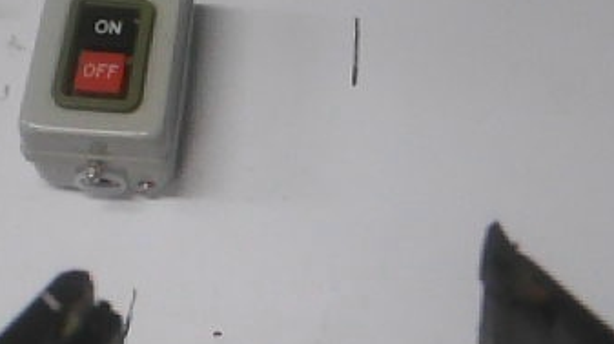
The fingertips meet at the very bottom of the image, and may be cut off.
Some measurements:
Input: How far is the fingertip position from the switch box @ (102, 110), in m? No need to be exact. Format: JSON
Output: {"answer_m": 0.23}
